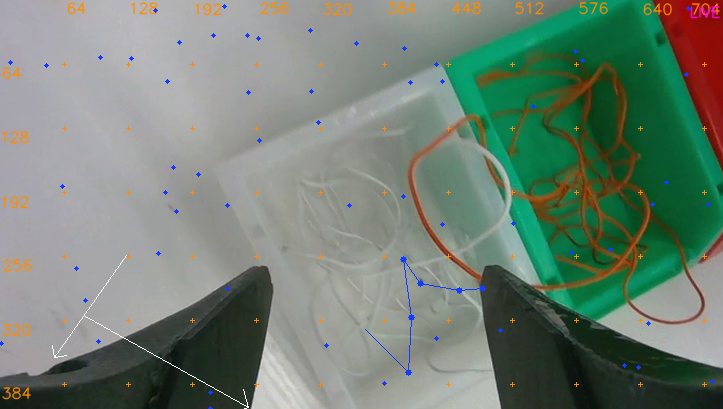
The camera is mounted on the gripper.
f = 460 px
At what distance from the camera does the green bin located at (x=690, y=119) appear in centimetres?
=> ~23.9 cm.
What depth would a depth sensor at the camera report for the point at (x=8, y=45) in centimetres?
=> ~27.5 cm.
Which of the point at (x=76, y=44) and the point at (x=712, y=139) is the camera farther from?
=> The point at (x=76, y=44).
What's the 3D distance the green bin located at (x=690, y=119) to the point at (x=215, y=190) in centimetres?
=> ~27.3 cm.
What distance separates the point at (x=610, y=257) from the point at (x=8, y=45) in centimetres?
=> ~39.3 cm.
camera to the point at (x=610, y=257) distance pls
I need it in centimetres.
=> ~30.0 cm.
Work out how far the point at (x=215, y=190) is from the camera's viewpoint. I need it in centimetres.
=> ~28.7 cm.
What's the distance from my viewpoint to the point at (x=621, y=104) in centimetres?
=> ~27.1 cm.
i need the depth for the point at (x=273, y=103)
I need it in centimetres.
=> ~29.2 cm.
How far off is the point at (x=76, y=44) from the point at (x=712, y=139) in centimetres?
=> ~36.5 cm.
